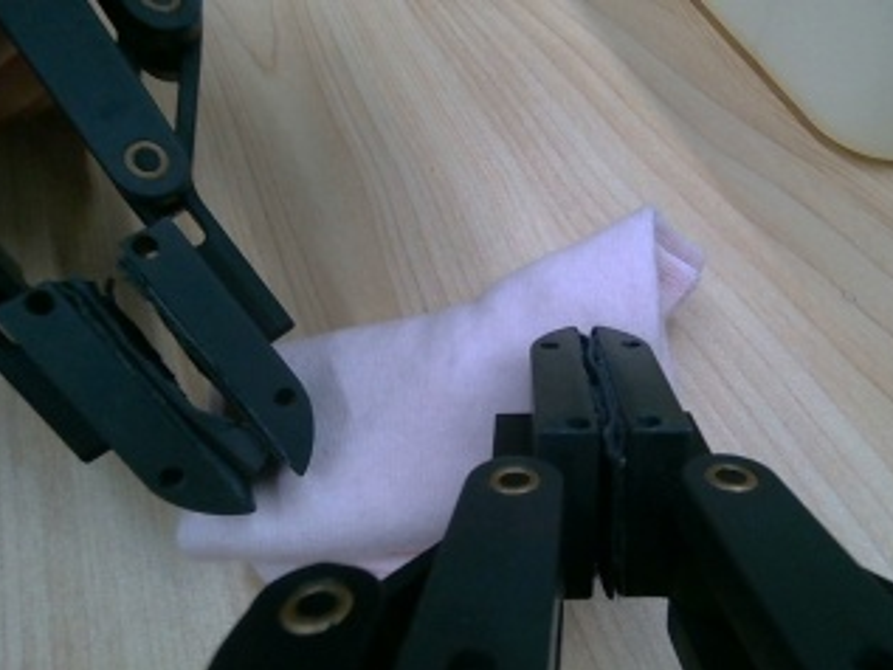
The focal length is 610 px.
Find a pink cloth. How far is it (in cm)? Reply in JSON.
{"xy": [415, 378], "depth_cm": 10.0}
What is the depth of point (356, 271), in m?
0.144
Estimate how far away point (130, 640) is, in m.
0.103
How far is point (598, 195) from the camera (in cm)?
16.5
